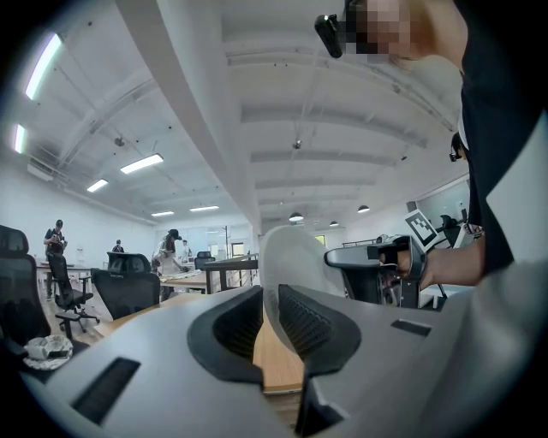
Nearer to camera: pixel column 283, row 174, or pixel column 174, row 161? pixel column 174, row 161
Nearer to camera: pixel column 305, row 121, or pixel column 386, row 185? pixel column 305, row 121
Nearer to camera: pixel column 259, row 120, or pixel column 237, row 223? pixel column 259, row 120
What depth does the camera see pixel column 240, row 189 at (meters)? Digits only. 2.79
distance pixel column 305, row 121 and pixel column 174, row 161
Give it in meters. Digits only. 3.88
